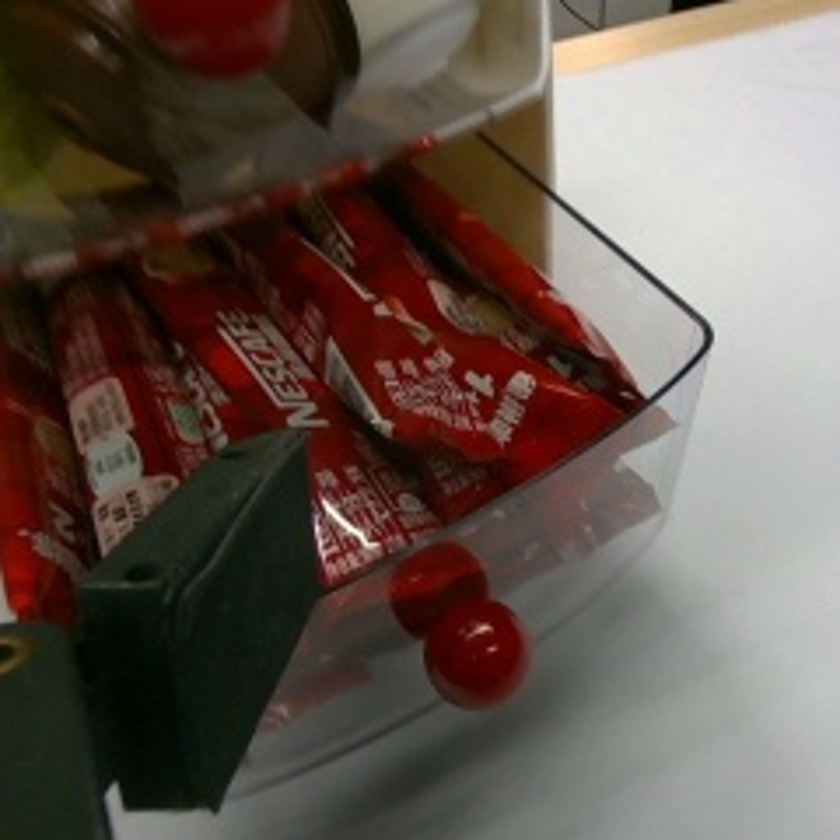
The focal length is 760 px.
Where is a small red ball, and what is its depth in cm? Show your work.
Pixel: (477, 652)
Opposite edges: (456, 611), (501, 702)
Apparent span = √((501 − 456)² + (702 − 611)²) = 102 px
Real span ≈ 1.6 cm
Distance from the camera = focal length × real span / apparent span = 760 × 1.6 / 102 = 11.9 cm
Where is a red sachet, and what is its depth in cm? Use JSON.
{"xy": [15, 411], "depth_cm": 13.4}
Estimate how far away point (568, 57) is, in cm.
41.4
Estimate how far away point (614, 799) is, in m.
0.156
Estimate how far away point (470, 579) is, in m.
0.128
